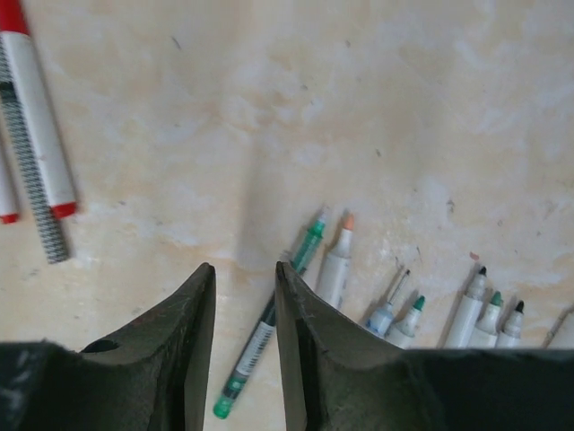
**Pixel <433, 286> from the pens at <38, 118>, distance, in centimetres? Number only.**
21.6

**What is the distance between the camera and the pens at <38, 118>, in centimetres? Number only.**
18.3

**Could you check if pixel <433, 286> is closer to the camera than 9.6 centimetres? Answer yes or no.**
no

